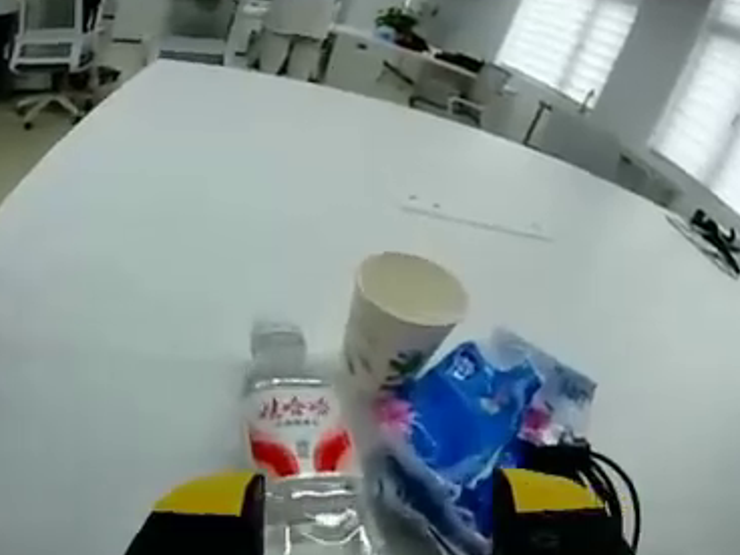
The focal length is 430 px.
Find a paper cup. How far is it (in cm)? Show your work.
Pixel: (407, 302)
Edges: (350, 315), (447, 334)
Span in the image = sqrt((447 - 350)^2 + (334 - 315)^2) = 99 px
True span: about 5.6 cm
Distance = focal length * true span / span in the image = 430 * 5.6 / 99 = 24.3 cm
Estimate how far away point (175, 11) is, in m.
1.796
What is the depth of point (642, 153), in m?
2.555
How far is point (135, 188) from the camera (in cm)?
37.9
